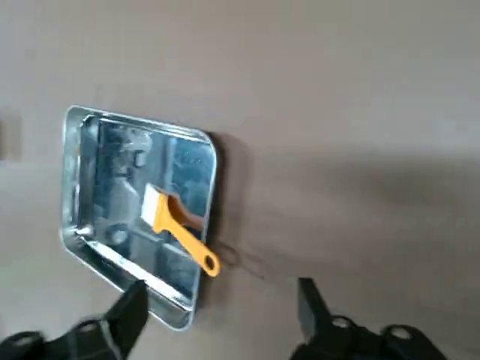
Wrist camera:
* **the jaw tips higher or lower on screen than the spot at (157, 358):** Higher.
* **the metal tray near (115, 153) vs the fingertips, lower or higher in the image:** Higher.
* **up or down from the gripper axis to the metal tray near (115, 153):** Up.
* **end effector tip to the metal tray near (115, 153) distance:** 276 mm.
